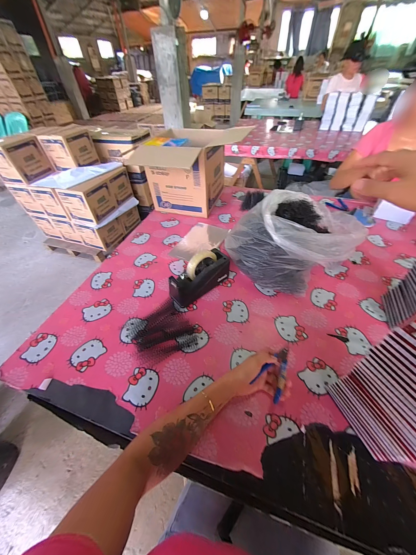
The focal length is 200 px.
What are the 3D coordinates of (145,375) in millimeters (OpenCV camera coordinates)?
(-152, 241, 492)

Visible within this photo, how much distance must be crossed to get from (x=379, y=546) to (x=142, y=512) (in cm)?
110.9

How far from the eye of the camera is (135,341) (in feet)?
1.788

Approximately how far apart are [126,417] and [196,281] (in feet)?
1.211

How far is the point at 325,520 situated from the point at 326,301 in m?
0.474

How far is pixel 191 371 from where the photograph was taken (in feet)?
1.637

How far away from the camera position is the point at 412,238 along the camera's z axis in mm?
823

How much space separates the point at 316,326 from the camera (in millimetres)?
570

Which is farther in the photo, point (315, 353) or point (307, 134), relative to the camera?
point (307, 134)

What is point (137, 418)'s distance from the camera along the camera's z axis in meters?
0.435

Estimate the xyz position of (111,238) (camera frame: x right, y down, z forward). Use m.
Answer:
(-1.062, -0.434, 2.207)

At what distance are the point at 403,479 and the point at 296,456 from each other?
18.3 centimetres

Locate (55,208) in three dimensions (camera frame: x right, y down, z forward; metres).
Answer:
(-1.570, -0.710, 2.071)

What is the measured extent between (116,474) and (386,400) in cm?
43.8

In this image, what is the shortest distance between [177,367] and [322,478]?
1.140 ft

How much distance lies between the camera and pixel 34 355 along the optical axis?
0.540 metres

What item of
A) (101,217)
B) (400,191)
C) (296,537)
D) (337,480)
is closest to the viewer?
(400,191)

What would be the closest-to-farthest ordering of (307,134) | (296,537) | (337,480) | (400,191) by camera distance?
(400,191)
(337,480)
(296,537)
(307,134)

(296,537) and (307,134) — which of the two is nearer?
(296,537)

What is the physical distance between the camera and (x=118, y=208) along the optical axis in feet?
7.104

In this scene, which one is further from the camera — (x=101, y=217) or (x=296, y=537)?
(x=101, y=217)

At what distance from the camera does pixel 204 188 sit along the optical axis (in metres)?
0.887

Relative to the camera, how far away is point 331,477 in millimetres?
368
